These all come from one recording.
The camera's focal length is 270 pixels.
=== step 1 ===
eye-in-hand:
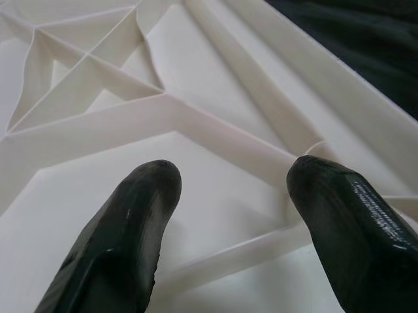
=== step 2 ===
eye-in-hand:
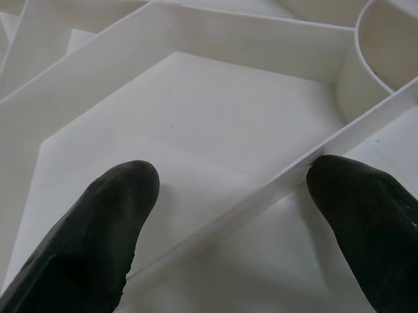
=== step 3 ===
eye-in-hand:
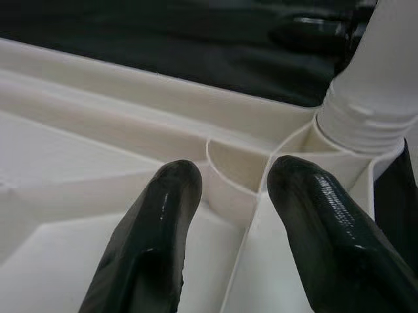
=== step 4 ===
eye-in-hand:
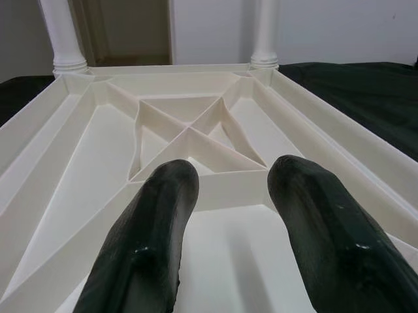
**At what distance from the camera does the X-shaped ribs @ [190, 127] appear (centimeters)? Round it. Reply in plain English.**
Roughly 24 centimeters.

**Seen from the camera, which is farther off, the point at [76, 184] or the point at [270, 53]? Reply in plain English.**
The farther one is the point at [270, 53].

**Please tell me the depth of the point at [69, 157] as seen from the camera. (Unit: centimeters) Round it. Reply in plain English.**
About 23 centimeters from the camera.

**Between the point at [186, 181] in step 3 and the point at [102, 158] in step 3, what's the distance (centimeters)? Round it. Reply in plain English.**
Just about 12 centimeters.

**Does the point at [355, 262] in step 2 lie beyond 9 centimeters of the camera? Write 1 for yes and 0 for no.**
0

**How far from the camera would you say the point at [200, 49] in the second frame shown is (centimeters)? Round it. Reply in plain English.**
I'd estimate 16 centimeters.

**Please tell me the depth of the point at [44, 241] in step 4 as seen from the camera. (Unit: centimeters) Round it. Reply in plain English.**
It's roughly 15 centimeters from the lens.

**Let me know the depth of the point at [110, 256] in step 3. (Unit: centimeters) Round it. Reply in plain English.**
Looks like 6 centimeters.

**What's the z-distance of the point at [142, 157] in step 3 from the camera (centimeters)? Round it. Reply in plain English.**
I'd estimate 18 centimeters.

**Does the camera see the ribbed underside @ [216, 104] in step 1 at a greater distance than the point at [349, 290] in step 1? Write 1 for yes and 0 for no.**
1

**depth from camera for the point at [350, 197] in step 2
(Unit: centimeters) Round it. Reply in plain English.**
The camera is 7 centimeters from the point at [350, 197] in step 2.

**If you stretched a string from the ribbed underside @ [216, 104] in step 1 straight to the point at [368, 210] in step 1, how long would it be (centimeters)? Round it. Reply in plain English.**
13 centimeters

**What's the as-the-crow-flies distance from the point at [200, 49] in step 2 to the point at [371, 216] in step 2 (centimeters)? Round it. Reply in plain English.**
13 centimeters or so.

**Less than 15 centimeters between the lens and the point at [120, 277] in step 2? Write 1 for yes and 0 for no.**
1

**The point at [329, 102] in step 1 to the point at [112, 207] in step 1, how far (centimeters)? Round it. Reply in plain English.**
16 centimeters

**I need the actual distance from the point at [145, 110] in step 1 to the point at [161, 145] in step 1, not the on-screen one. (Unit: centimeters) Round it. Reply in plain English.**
It comes to 2 centimeters.

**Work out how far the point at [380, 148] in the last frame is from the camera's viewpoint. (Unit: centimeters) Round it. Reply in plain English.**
The point at [380, 148] in the last frame sits about 22 centimeters away.

